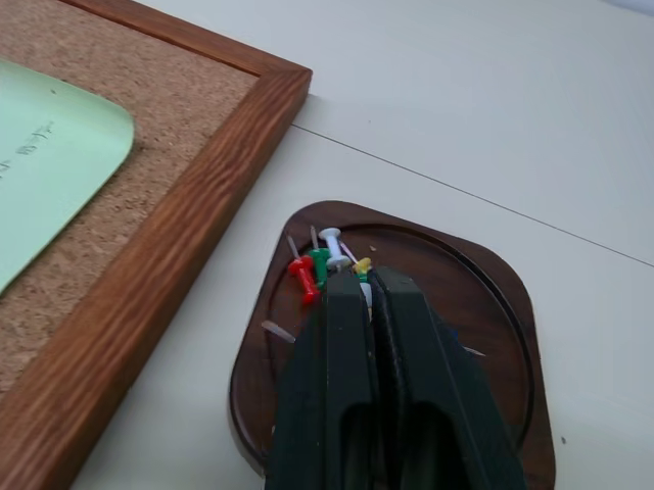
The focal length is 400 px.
Out of the small dark reddish-brown rounded-square tray at [491, 307] and the spot at pixel [47, 291], closest to the camera is the spot at pixel [47, 291].
Of the pair the spot at pixel [582, 244] and the spot at pixel [311, 218], the one farther out is the spot at pixel [582, 244].
Seen from the camera, of the spot at pixel [202, 62] and the spot at pixel [561, 336] the further one is the spot at pixel [202, 62].
From the look of it, the spot at pixel [17, 261] is ten centimetres from the camera.
The straight-line distance between the small dark reddish-brown rounded-square tray at [491, 307] and the spot at pixel [582, 244] is eight centimetres.
The actual distance between the spot at pixel [311, 218] and the spot at pixel [202, 62] is close to ten centimetres.
The depth of the spot at pixel [54, 402] is nine centimetres.
